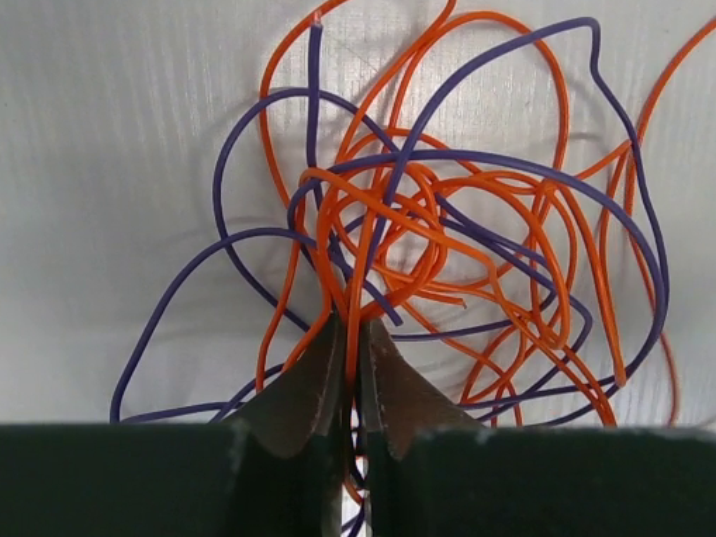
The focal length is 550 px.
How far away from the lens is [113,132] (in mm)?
120

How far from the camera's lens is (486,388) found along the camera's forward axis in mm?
173

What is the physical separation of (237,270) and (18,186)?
0.169 feet

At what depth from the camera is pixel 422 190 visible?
136mm

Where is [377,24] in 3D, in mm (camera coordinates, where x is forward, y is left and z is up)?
(129, -4, 58)

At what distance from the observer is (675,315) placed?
7.31 inches

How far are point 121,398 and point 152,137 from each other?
6.7cm

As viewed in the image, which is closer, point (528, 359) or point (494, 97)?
point (494, 97)

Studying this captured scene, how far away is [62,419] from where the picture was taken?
0.14 meters

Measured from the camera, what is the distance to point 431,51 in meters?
0.14

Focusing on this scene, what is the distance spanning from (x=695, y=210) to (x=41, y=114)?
18.6 centimetres

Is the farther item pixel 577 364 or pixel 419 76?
pixel 577 364

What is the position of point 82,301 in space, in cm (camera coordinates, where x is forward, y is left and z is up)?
(13.0, 6.7, -0.8)

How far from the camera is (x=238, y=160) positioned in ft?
0.43

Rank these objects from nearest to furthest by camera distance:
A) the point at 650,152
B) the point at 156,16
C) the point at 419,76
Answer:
the point at 156,16
the point at 419,76
the point at 650,152

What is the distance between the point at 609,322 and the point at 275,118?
11.3cm

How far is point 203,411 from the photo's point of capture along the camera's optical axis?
5.81 inches
